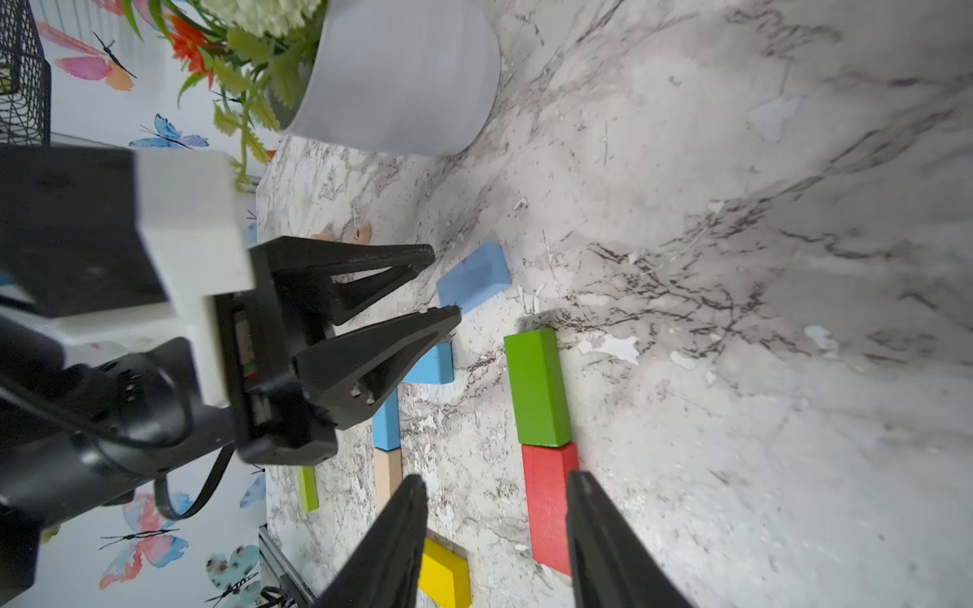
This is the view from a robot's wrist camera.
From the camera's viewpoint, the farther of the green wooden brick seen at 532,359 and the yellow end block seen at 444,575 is the yellow end block.
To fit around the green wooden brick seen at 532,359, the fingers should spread 3.1 cm.
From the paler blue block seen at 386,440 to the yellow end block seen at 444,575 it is 11.3 cm.
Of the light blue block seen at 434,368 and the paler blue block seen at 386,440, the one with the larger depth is the paler blue block.
